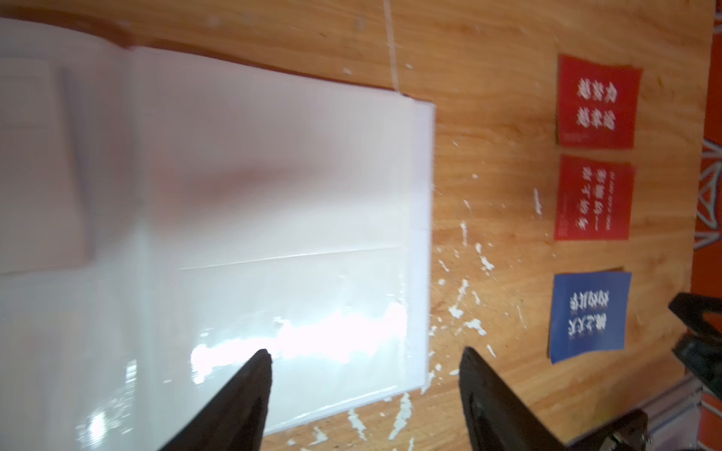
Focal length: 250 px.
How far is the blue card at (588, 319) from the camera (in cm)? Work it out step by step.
Actual size ≈ 9.9 cm
Endpoints: (586, 351), (593, 272)
Apparent size = √((593 - 586)² + (351 - 272)²) = 79 px
Distance = focal length × actual size / apparent size = 250 × 9.9 / 79 = 31.3 cm
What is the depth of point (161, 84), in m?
0.149
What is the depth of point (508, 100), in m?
0.256
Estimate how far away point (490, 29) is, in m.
0.242
